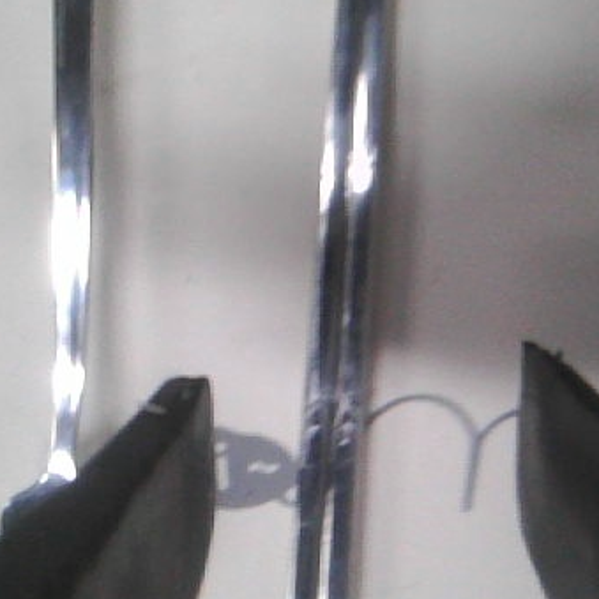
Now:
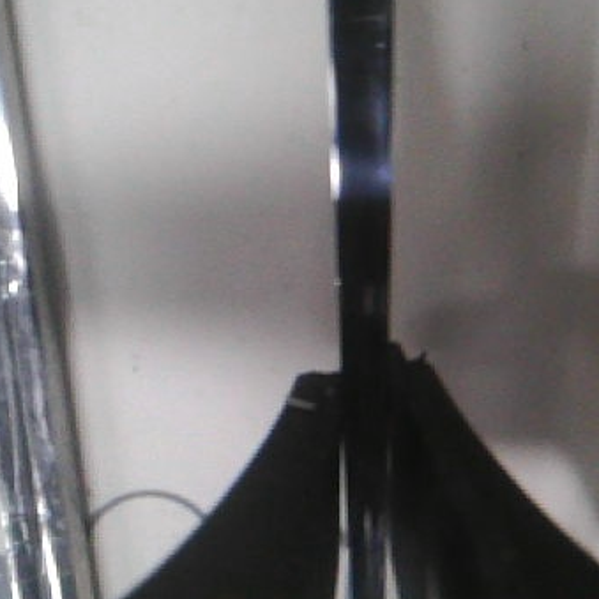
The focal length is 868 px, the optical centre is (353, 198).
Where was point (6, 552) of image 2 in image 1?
[295, 441]
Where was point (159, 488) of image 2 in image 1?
[436, 393]
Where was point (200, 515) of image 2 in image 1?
[473, 422]
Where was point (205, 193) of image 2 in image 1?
[533, 127]
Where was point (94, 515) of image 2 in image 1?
[374, 413]
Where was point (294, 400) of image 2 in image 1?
on the gripper
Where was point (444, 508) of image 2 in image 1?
on the gripper
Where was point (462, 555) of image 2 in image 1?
on the gripper
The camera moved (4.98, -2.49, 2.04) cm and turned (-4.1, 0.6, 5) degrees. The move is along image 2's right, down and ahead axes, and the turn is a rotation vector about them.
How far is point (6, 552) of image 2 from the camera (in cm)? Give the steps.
Match in image 1: (295, 441)
Lens distortion: small
With the camera's turn undone = (295, 441) rotated by (4.1, -0.6, -5) degrees = (305, 380)
Disparity in x = 305 − 6 = 299 px
Pixels from centre = 305 − 353 = -48 px
Depth = (focal length × move right − pixels from centre × move ahead) ÷ disparity = (868 × 4.98 − (-48) × 2.04) ÷ 299 = (4322.64 − (-97.92)) ÷ 299 = 4420.56 ÷ 299 = 14.8 cm
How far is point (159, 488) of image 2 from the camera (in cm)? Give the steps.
Match in image 1: (436, 393)
Lens distortion: small
With the camera's turn undone = (436, 393) rotated by (4.1, -0.6, -5) degrees = (440, 321)
Disparity in x = 440 − 159 = 281 px
Pixels from centre = 440 − 353 = 87 px
Depth = (focal length × move right − pixels from centre × move ahead) ÷ disparity = (868 × 4.98 − 87 × 2.04) ÷ 281 = (4322.64 − 177.48) ÷ 281 = 4145.16 ÷ 281 = 14.8 cm
